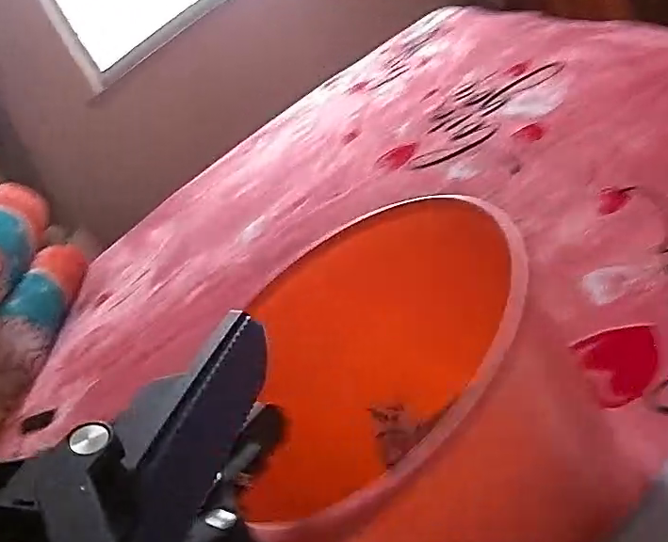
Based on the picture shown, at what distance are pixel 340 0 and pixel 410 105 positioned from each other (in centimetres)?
164.2

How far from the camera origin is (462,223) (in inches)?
12.74

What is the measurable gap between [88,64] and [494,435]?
2.73 m

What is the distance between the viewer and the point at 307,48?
2.58m

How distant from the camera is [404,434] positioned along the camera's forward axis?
388 millimetres

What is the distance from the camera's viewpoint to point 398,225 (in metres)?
0.36

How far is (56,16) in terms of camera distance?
90.87 inches

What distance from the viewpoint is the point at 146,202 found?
275.5 cm

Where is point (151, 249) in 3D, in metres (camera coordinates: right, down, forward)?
(-0.497, -0.040, 1.522)

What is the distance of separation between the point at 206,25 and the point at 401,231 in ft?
8.06

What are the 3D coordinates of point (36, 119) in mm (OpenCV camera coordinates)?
(-1478, -633, 2483)

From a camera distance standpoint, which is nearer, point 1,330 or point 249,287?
point 249,287

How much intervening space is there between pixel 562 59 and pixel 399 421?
73.4cm

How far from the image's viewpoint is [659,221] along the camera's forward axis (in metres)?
0.51

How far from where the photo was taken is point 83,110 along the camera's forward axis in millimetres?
2521

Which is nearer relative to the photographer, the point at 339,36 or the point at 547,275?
the point at 547,275

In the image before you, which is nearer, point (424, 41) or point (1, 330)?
point (1, 330)
